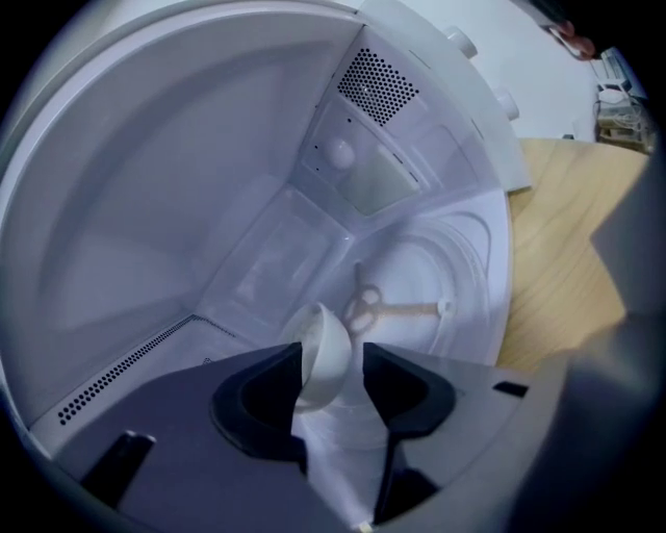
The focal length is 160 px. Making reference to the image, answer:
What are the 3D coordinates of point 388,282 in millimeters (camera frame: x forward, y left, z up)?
(174, -64, -19)

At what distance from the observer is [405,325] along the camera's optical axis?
12.5cm

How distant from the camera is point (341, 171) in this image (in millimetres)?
185

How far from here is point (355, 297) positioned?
0.207m

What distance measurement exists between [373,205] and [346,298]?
0.139 meters

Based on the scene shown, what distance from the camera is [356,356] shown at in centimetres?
14.6

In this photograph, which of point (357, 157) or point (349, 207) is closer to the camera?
point (357, 157)

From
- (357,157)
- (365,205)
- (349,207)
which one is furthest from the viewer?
(349,207)

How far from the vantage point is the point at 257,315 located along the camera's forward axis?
255mm

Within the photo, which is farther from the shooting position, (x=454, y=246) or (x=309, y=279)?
(x=309, y=279)

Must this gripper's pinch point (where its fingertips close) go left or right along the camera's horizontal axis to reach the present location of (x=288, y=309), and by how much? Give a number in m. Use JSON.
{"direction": "left", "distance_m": 0.090}

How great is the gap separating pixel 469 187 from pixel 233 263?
1.084 ft

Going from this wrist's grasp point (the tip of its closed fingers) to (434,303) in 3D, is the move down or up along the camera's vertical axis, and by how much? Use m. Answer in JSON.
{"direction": "up", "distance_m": 0.023}

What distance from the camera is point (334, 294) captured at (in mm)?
256

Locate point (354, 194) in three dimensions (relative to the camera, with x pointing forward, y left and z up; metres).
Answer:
(0.212, -0.031, 0.103)

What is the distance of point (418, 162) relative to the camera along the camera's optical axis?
0.126 meters

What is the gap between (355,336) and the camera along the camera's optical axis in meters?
0.162

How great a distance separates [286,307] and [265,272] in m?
0.075

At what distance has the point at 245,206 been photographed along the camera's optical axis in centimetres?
21.0

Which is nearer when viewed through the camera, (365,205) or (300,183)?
(365,205)

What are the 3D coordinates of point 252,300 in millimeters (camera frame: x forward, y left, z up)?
(252, 140, -60)

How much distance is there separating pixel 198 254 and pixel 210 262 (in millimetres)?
35

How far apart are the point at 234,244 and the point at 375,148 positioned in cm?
24.3

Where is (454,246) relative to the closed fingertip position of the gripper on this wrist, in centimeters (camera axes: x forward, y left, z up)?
(0.6, -9.7, 7.1)

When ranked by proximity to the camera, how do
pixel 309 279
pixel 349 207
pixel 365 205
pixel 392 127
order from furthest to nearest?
1. pixel 309 279
2. pixel 349 207
3. pixel 365 205
4. pixel 392 127

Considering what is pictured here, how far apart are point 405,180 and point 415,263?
9.2cm

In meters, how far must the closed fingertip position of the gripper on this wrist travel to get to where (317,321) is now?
0.026
